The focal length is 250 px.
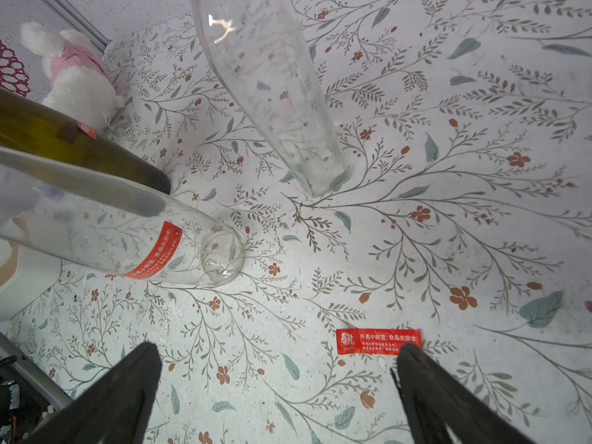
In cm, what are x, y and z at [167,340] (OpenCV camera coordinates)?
(-17.1, 14.6, 31.9)

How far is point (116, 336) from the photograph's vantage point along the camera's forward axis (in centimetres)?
35.2

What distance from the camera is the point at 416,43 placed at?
31.0cm

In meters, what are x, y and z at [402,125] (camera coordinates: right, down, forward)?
(0.118, -0.101, 0.287)

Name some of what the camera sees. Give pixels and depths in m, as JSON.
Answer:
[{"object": "plush toy", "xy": [76, 77], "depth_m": 0.439}, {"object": "table", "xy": [464, 230], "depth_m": 0.240}, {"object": "green bottle", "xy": [22, 123], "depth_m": 0.232}, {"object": "tissue box", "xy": [10, 284], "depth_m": 0.391}]

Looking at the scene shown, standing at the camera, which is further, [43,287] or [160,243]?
[43,287]

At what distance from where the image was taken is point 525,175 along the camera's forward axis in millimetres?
236

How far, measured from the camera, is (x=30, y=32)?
15.43 inches

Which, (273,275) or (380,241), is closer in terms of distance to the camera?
(380,241)

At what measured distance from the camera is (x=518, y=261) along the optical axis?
0.724 feet

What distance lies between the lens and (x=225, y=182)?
35.8 centimetres

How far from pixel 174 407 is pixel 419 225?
0.336 m

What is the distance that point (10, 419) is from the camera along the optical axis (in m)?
0.365

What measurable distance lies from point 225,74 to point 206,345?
0.914 ft

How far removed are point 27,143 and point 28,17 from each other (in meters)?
0.615

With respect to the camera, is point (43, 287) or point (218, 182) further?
point (43, 287)

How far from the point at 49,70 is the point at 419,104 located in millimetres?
688

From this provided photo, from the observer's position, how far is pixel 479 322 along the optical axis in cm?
21.8
